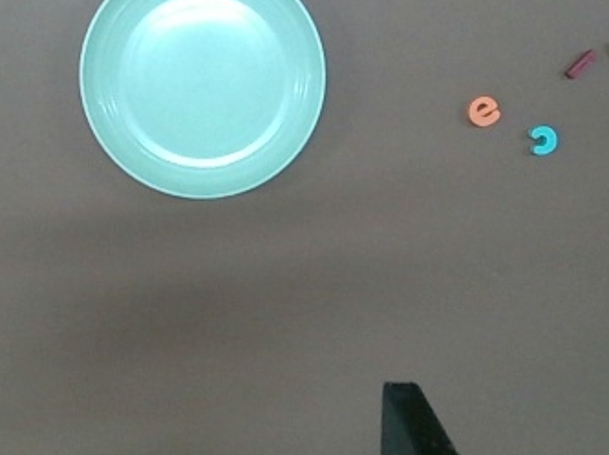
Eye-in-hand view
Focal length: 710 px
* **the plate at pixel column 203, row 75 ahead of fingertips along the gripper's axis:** 43.3 centimeters
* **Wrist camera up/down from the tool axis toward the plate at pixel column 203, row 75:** up
